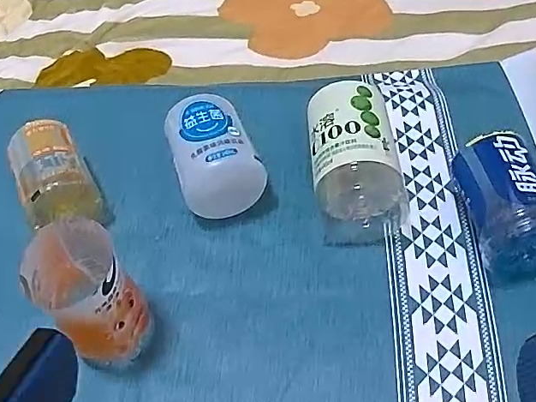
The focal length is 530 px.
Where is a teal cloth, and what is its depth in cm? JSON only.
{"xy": [275, 332], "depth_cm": 33.0}
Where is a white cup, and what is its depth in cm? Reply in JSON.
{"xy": [215, 160], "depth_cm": 34.6}
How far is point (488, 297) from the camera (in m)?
0.34
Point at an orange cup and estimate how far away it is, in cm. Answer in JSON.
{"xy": [86, 280], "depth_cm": 26.0}
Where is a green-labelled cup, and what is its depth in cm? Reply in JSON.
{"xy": [356, 152], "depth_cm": 34.5}
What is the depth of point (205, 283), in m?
0.35
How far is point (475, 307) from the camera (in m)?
0.34
